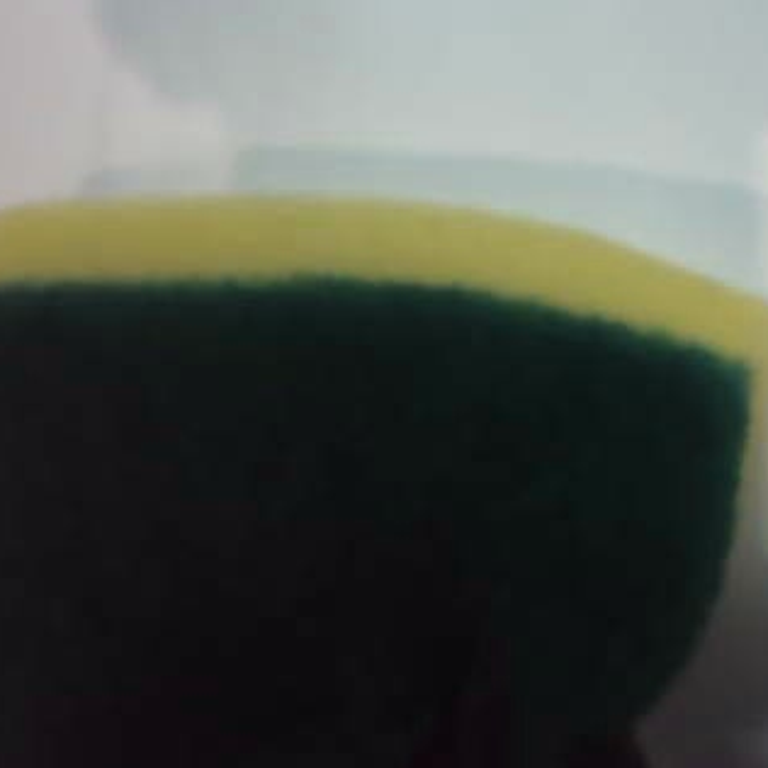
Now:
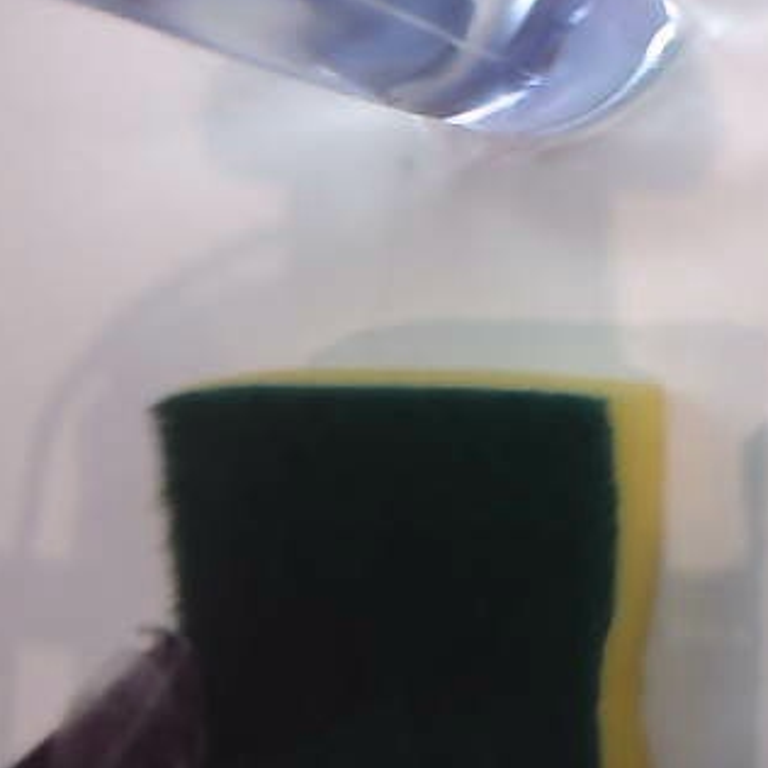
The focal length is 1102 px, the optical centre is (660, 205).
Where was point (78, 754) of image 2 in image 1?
on the gripper
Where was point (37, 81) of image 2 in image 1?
out of view
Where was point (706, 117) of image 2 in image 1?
out of view
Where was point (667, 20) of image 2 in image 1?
out of view
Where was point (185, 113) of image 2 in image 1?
out of view
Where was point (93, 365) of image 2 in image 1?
out of view
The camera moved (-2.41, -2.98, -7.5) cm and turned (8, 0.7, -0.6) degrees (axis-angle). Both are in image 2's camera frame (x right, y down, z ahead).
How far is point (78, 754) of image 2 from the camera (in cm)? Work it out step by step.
Match in image 1: it moves with the camera, so can't triangulate
Estimated depth ~ 7.8 cm
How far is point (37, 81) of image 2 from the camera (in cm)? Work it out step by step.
Match in image 1: out of view, so can't triangulate
Estimated depth ~ 21.0 cm
